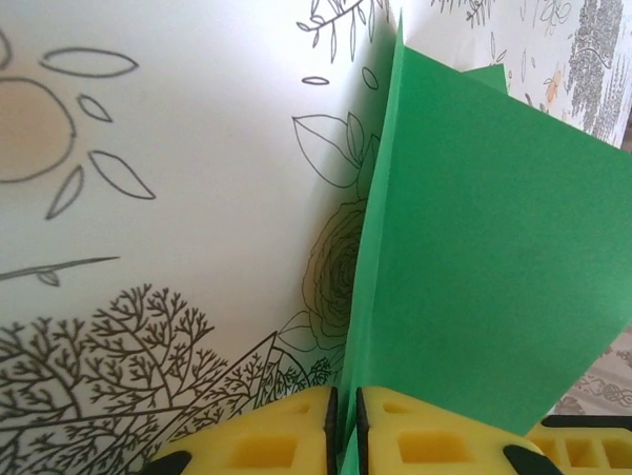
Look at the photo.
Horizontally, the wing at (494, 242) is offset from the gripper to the right.
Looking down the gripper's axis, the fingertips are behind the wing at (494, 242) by 1.9 cm.
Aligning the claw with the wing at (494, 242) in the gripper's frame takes 3.5 cm to the right and 3.2 cm up.
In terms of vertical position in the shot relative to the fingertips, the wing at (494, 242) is further up.
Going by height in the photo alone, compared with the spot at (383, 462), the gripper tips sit higher.
